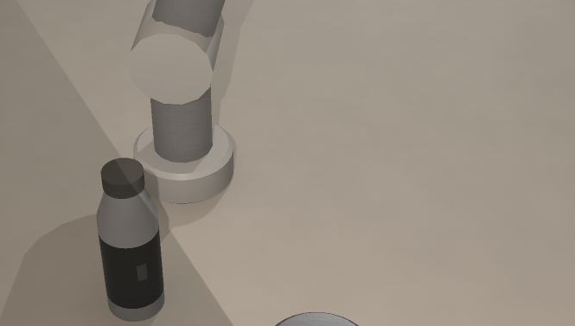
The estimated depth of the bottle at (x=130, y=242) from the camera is 69.6 cm.
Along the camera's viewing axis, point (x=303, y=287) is 78.3 cm out.
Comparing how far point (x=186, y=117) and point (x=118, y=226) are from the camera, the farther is point (x=186, y=117).
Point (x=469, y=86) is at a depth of 100.9 cm.
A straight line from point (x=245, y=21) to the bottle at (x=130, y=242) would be 46.1 cm long.
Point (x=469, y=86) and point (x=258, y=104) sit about 22.5 cm from each other.
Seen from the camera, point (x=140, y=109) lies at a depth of 96.3 cm.
